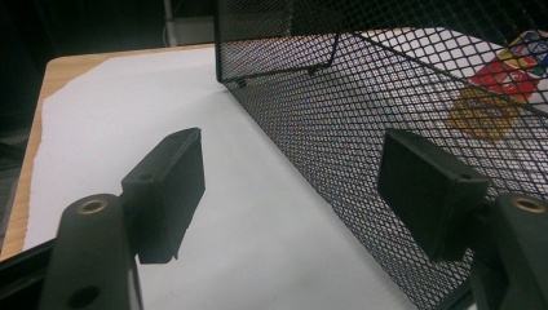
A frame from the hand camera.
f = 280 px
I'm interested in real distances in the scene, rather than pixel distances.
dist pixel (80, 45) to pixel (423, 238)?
164.0 cm.
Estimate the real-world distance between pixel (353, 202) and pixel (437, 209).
13.5 cm.
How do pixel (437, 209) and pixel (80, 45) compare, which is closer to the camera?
Pixel (437, 209).
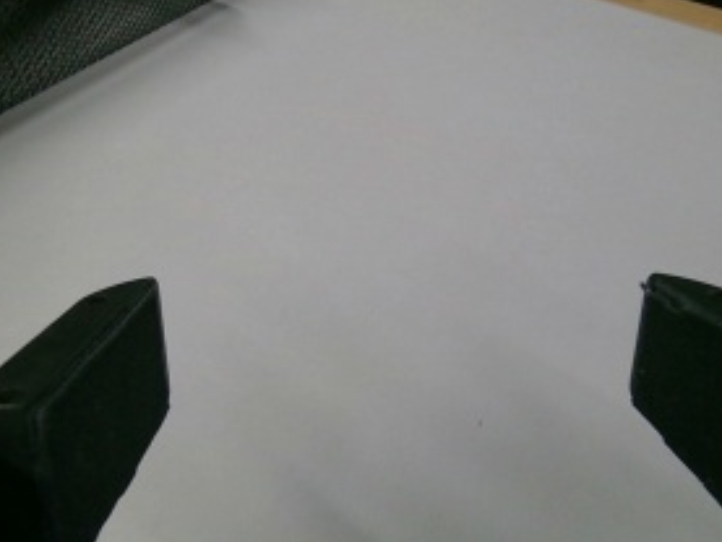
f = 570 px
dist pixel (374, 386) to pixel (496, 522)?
5.6 cm.
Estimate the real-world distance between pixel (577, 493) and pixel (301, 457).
8.4 cm.
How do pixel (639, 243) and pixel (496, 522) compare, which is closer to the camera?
Pixel (496, 522).
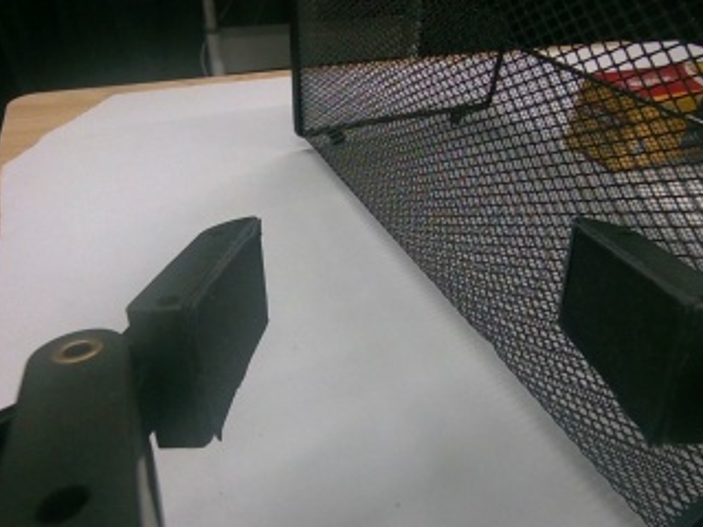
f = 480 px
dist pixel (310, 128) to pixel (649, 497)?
28.2 cm.
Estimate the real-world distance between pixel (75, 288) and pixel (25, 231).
6.3 cm.
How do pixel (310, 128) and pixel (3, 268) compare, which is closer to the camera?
Pixel (3, 268).
